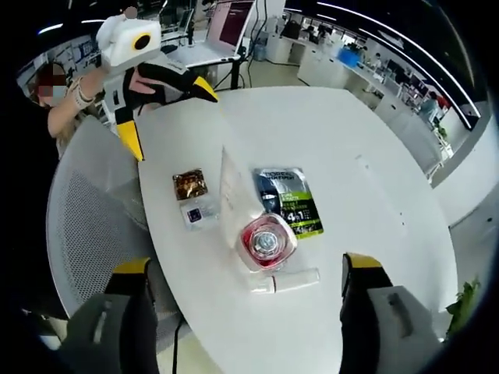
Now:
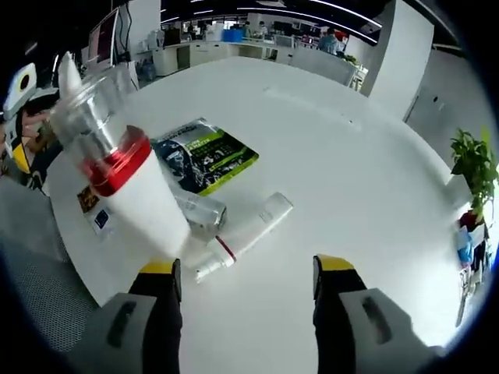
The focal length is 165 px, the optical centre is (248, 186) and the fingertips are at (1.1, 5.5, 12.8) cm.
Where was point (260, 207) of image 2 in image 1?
[303, 273]
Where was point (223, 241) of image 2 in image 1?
[275, 280]
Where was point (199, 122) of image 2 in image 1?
[296, 172]
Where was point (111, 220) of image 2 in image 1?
[204, 222]
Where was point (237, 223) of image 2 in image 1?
[287, 273]
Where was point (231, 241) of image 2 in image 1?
[279, 282]
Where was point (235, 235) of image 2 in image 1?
[283, 279]
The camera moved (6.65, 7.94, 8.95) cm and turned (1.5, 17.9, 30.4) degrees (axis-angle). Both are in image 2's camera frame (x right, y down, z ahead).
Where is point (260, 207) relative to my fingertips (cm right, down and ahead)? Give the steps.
Same point in image 1: (303, 273)
Lens distortion: too large to triangulate
Estimated depth ≈ 16.3 cm
Right of the camera = (x - centre x) × depth / focal length = (260 - 248) × 16.3 / 165 = 1.2 cm
Down from the camera = (y - centre y) × depth / focal length = (207 - 186) × 16.3 / 165 = 2.1 cm
From the fingertips = (right, down, depth) - fingertips = (1.2, 2.1, 16.3) - (1.1, 5.5, 12.8) = (0.1, -3.4, 3.5) cm
Between the fingers? no
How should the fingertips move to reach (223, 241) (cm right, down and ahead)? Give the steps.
Same point in image 1: (275, 280)
Lens distortion: too large to triangulate
Estimated depth ≈ 13.7 cm
Right of the camera ≈ -2.2 cm
Down from the camera ≈ 4.8 cm
From the fingertips = (right, down, depth) - fingertips = (-2.2, 4.8, 13.7) - (1.1, 5.5, 12.8) = (-3.3, -0.7, 0.9) cm
Between the fingers? maybe
